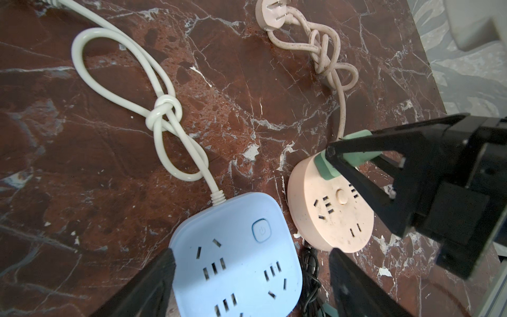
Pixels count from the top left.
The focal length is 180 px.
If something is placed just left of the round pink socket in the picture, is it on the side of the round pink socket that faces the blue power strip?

yes

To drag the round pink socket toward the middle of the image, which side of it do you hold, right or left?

left

